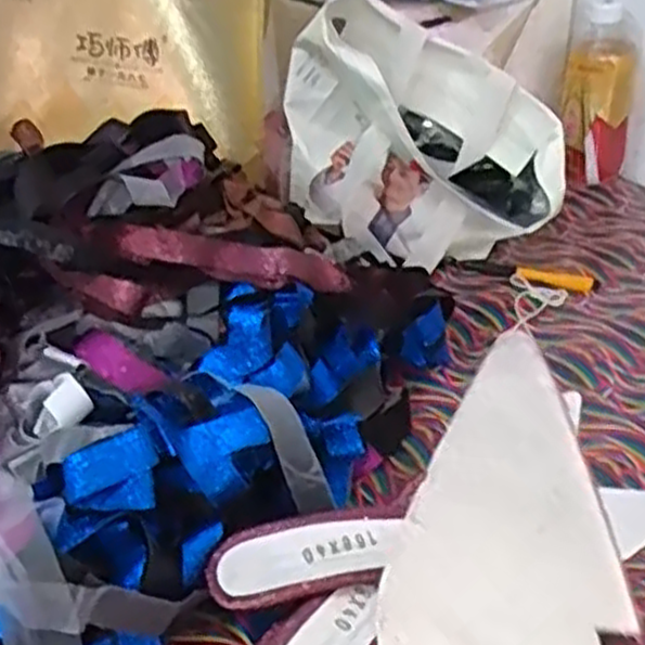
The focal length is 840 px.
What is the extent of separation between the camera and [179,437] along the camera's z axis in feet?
1.591

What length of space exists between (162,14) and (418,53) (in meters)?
0.288

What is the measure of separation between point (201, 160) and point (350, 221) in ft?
0.660

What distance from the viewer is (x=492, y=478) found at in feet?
0.742

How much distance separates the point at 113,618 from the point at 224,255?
29.0cm

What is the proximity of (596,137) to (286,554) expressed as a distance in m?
0.670

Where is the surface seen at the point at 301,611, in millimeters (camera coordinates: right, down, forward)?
(-11, 158, 450)

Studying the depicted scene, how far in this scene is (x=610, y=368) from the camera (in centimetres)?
69.1

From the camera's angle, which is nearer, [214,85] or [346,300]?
[346,300]

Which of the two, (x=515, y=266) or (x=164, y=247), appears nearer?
(x=164, y=247)

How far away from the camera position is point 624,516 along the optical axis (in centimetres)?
44.9

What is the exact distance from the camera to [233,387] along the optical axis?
52.3 cm

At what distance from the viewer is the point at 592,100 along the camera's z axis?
937mm

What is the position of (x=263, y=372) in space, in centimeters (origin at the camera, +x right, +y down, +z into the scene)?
(-3.8, 3.2, 54.0)

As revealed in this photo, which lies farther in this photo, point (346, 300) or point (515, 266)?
point (515, 266)

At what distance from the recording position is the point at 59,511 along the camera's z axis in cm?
44.8

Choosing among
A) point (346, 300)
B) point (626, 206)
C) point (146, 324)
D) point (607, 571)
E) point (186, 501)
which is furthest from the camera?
point (626, 206)

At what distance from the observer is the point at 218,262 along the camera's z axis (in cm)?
63.1

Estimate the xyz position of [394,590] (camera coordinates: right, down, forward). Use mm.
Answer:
(21, 78, 243)

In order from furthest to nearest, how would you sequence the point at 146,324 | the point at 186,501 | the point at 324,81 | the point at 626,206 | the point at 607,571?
the point at 626,206 → the point at 324,81 → the point at 146,324 → the point at 186,501 → the point at 607,571

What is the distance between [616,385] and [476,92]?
31.2 centimetres

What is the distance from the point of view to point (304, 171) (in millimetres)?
873

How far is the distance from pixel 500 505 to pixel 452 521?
1.5 centimetres
